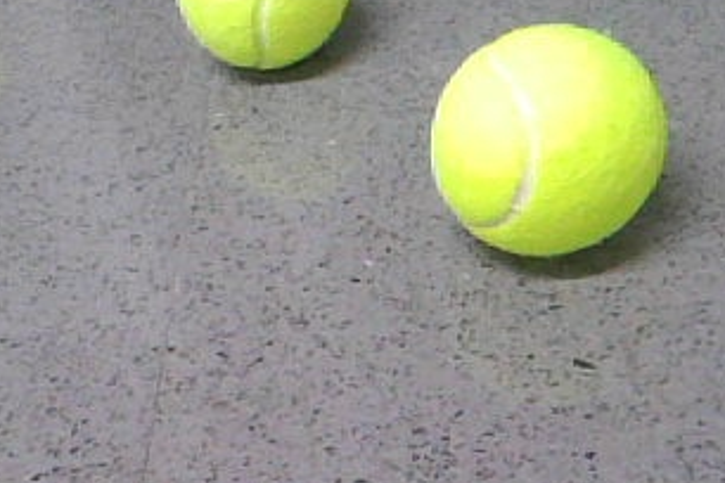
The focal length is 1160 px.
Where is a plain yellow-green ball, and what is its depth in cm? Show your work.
Position in the image: (550, 126)
Edges: (432, 139), (666, 139)
Apparent span = 666 - 432 = 234 px
Actual span ≈ 6.6 cm
Distance = focal length * actual span / apparent span = 1160 * 6.6 / 234 = 32.7 cm
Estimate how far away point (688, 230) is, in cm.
35.8
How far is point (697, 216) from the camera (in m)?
0.362
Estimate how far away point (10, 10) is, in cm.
55.4
